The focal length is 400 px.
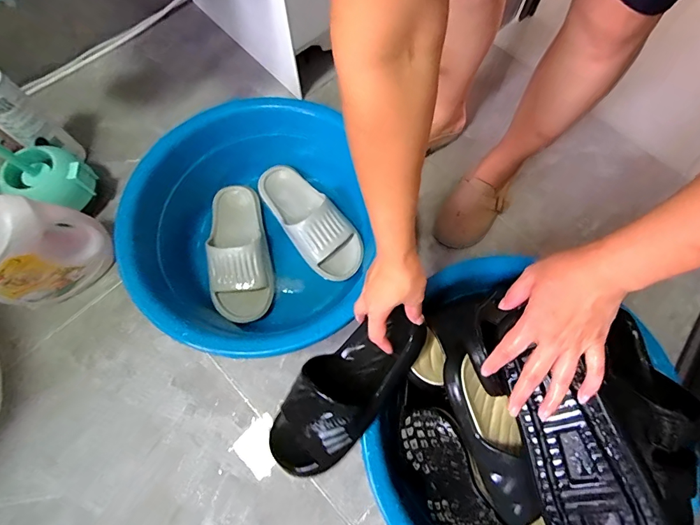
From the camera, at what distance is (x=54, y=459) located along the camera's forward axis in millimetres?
734

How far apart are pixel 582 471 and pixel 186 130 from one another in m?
0.752

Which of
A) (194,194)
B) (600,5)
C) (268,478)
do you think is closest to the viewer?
(600,5)

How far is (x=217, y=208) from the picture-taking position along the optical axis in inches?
32.32

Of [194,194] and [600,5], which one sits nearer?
[600,5]

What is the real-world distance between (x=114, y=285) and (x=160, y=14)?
2.342 ft

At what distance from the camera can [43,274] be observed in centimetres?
71.2

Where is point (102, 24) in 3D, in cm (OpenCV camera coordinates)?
(-59.2, -57.5, 95.7)

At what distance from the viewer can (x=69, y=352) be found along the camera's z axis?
2.532 feet

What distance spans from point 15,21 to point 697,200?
1.139 m

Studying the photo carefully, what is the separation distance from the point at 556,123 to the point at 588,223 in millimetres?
324

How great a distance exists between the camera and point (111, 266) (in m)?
0.817

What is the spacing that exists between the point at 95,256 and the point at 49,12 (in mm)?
510

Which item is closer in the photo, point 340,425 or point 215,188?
point 340,425

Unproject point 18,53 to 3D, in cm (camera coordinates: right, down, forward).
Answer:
(-70.3, -44.6, 86.1)

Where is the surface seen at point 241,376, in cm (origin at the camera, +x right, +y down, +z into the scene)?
(-18.9, 19.8, 73.5)

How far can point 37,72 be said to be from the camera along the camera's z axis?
938mm

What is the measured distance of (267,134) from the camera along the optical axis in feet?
2.578

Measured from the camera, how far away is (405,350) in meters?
0.527

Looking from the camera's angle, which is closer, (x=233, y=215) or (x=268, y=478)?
(x=268, y=478)

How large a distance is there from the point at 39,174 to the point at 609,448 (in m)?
0.981

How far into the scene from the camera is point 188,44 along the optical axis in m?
0.994

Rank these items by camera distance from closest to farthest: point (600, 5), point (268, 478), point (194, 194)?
point (600, 5) < point (268, 478) < point (194, 194)
